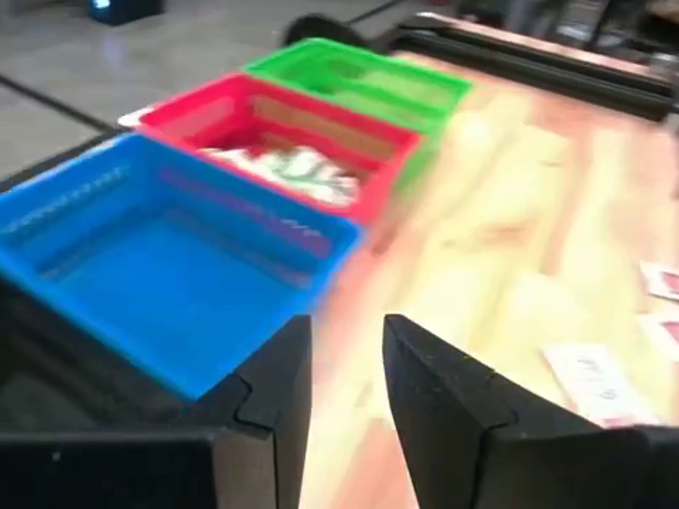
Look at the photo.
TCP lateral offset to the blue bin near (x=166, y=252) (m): 0.095 left
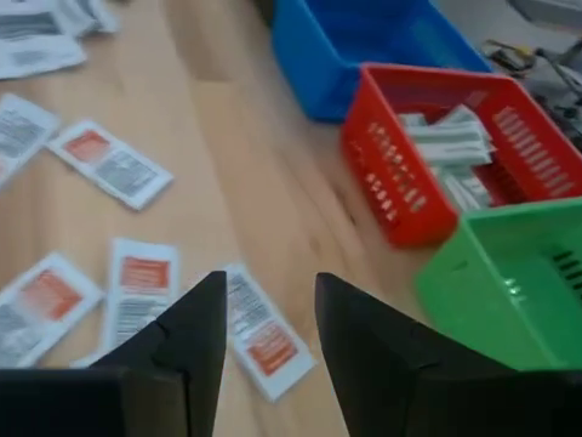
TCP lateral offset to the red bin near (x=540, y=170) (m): 0.207 right
